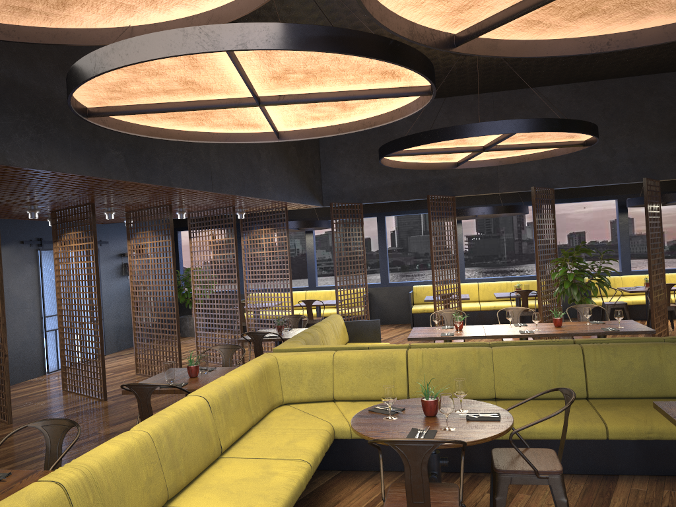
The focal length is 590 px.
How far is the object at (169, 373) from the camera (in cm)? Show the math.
Endpoints: (168, 361), (170, 384)
True size ~ 20.7 cm
Apparent size = sqrt((170 - 168)**2 + (384 - 361)**2) = 23 px
Distance from the camera = focal length * true size / apparent size = 590 * 20.7 / 23 = 531.0 cm
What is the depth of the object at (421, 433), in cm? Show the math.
Endpoints: (408, 433), (436, 434)
True size ~ 15.9 cm
Apparent size = sqrt((436 - 408)**2 + (434 - 433)**2) = 28 px
Distance from the camera = focal length * true size / apparent size = 590 * 15.9 / 28 = 335.0 cm
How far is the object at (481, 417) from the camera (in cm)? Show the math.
Endpoints: (465, 417), (500, 417)
True size ~ 22.0 cm
Apparent size = 500 - 465 = 35 px
Distance from the camera = focal length * true size / apparent size = 590 * 22.0 / 35 = 370.9 cm
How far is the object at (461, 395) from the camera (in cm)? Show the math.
Endpoints: (460, 378), (461, 413)
True size ~ 22.8 cm
Apparent size = sqrt((461 - 460)**2 + (413 - 378)**2) = 35 px
Distance from the camera = focal length * true size / apparent size = 590 * 22.8 / 35 = 384.3 cm
